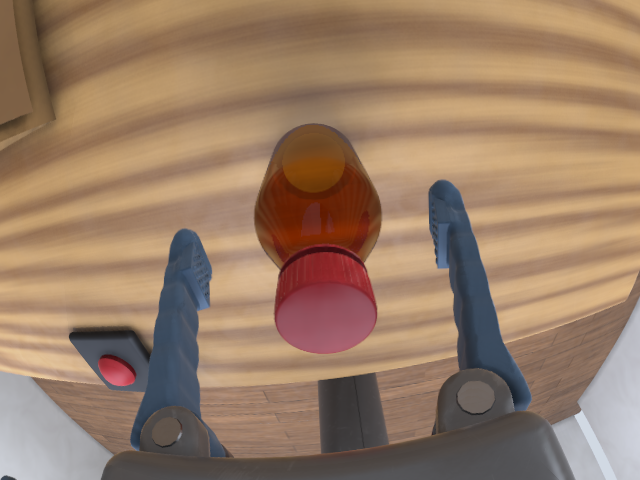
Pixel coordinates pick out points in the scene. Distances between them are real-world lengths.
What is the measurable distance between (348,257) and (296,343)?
0.034 metres

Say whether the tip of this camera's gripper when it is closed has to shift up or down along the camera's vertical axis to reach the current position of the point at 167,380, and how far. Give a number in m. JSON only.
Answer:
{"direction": "down", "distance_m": 0.050}

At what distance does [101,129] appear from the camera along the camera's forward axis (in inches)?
8.79

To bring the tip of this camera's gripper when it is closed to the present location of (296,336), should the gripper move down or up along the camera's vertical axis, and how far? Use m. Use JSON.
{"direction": "down", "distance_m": 0.039}

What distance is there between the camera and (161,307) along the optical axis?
0.121 metres

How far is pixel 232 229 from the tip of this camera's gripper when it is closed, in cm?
12.5

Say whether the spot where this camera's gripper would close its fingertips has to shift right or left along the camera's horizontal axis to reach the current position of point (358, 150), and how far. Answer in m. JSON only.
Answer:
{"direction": "right", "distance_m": 0.033}

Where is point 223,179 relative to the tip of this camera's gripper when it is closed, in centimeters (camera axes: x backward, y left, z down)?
(-7.8, 7.5, -4.3)

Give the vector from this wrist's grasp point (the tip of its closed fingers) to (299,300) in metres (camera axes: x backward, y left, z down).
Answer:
(0.078, 0.003, 0.025)

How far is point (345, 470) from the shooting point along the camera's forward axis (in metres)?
0.047

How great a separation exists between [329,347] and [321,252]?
0.110 ft

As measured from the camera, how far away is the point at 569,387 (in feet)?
6.658

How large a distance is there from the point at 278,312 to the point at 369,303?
1.13 inches

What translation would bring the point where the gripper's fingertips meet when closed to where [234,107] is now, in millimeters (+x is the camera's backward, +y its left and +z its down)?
(-49, 61, -93)

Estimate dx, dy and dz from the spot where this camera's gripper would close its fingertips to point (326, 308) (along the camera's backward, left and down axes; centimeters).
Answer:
(7.6, -0.5, 2.8)

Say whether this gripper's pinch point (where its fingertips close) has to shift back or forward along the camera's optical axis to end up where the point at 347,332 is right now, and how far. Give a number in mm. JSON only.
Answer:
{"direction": "back", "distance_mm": 70}

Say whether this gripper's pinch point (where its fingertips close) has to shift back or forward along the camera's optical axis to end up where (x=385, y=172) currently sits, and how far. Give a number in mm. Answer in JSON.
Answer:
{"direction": "forward", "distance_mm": 81}

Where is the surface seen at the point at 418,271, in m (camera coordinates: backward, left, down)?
(-0.309, -0.096, 0.031)

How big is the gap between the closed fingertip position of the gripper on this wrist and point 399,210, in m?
0.123

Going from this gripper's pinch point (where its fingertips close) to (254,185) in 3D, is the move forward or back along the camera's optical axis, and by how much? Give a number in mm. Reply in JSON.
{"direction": "forward", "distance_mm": 82}
